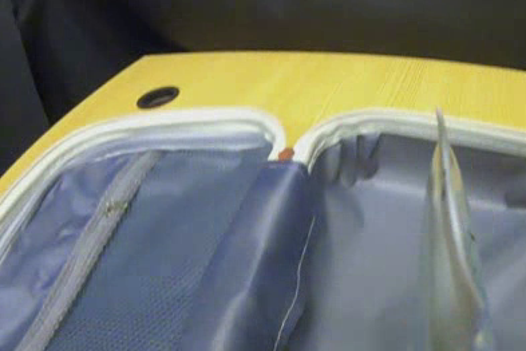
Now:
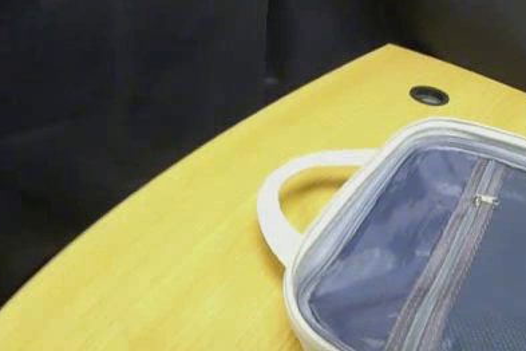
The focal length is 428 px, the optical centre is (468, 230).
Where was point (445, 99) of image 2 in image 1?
[174, 95]
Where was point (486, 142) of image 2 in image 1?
[144, 133]
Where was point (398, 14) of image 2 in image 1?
[144, 22]
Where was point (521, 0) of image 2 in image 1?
out of view
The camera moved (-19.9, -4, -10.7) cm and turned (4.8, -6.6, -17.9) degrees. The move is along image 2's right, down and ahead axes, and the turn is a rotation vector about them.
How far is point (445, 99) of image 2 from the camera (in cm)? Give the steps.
Match in image 1: (174, 95)
Lens distortion: too large to triangulate
Depth: about 55.3 cm
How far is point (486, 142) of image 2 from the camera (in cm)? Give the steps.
Match in image 1: (144, 133)
Lens distortion: too large to triangulate
Depth: about 38.4 cm
